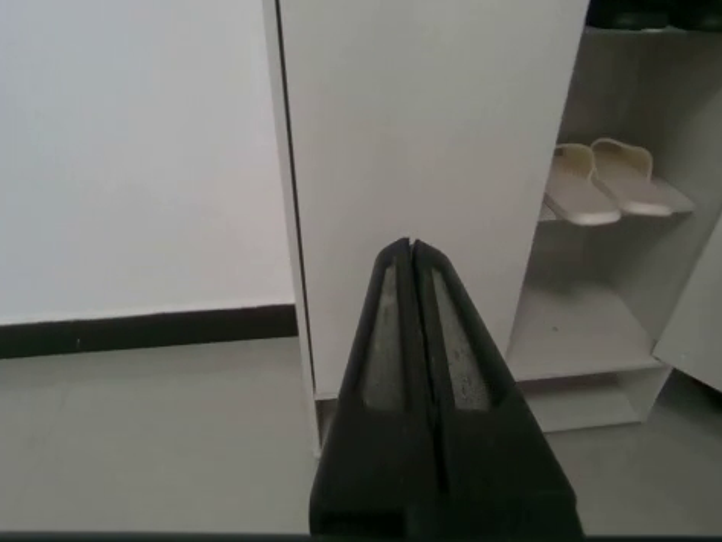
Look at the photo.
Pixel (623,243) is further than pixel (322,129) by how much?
My estimate is 13.7 inches.
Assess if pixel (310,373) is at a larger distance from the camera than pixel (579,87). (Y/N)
N
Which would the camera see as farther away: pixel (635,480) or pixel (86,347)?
That's pixel (86,347).
